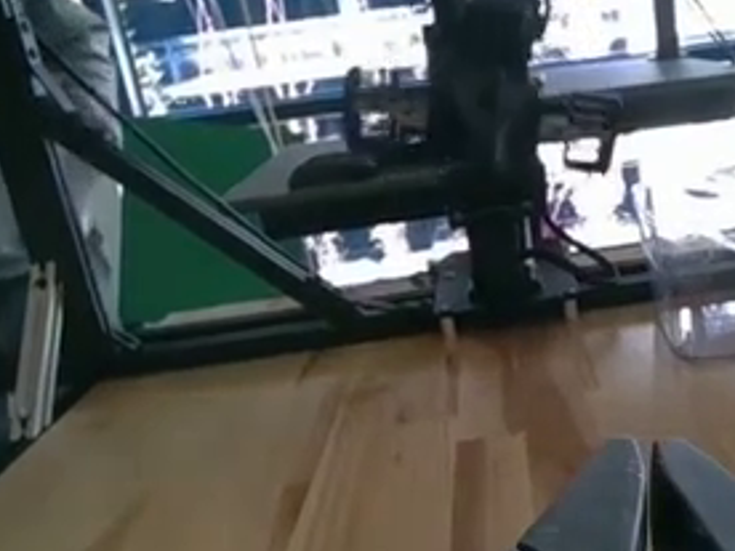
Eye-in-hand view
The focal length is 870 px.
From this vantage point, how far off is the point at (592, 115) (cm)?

58.6 centimeters

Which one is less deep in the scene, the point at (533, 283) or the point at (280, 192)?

the point at (533, 283)

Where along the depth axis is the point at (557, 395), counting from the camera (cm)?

59.0 centimeters

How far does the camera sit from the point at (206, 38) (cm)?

400.9 centimeters

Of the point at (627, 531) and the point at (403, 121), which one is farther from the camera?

the point at (403, 121)

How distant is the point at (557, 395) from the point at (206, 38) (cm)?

367.5 centimeters

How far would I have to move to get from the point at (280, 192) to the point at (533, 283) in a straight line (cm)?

59.4 centimeters

